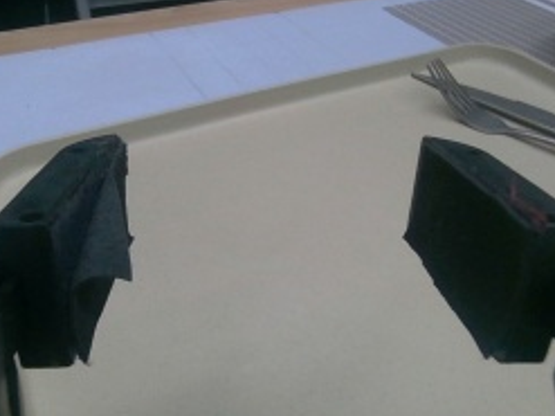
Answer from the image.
the fork seen at [455, 86] range from camera: 335 mm
the point at [542, 387] range from camera: 186 mm
the point at [194, 21] range from camera: 458 mm
the point at [468, 378] range from camera: 186 mm
the point at [488, 52] range from camera: 382 mm
the point at [401, 14] range from camera: 460 mm
